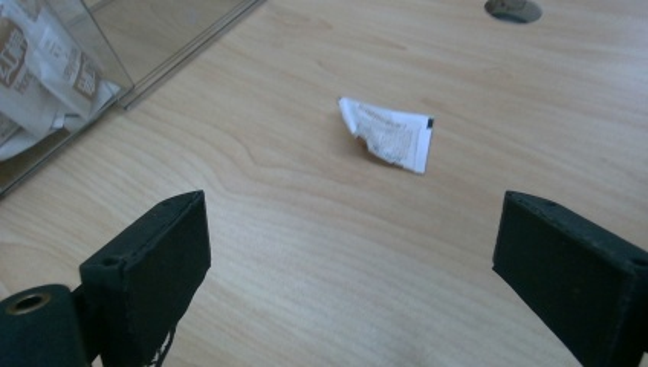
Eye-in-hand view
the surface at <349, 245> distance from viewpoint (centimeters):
18.1
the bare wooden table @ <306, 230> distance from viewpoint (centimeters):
18.7
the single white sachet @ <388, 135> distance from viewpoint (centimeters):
21.8
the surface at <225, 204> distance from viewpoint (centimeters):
19.9
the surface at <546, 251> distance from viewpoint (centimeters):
7.5
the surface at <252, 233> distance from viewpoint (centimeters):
18.7
